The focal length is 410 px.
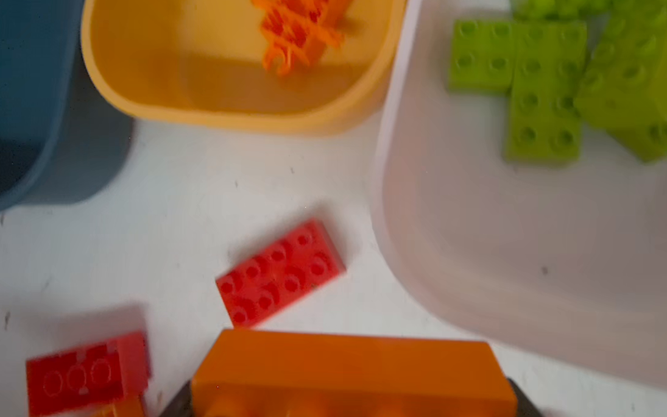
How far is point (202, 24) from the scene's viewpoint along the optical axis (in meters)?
0.257

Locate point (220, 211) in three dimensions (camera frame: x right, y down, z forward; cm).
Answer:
(-6.9, 0.0, 25.1)

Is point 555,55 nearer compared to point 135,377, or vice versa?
point 555,55

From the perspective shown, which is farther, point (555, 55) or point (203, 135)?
point (203, 135)

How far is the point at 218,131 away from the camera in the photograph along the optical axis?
255mm

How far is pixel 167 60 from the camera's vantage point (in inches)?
9.83

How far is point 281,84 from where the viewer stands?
24.2 centimetres

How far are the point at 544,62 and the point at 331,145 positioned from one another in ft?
0.385

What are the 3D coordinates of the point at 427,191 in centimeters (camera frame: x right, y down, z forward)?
(5.0, -0.9, 22.0)

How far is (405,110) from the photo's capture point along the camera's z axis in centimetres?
17.6

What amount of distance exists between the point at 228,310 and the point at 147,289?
67 mm

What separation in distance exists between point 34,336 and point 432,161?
272 mm

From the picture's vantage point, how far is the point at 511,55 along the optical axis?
0.196 m

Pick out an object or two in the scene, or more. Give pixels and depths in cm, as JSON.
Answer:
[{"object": "orange brick", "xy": [348, 361], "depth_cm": 8.8}]

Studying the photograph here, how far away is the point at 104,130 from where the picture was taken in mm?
236

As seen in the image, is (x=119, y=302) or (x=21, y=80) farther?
(x=21, y=80)

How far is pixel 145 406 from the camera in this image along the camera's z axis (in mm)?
255

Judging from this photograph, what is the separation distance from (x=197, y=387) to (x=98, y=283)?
0.729 feet
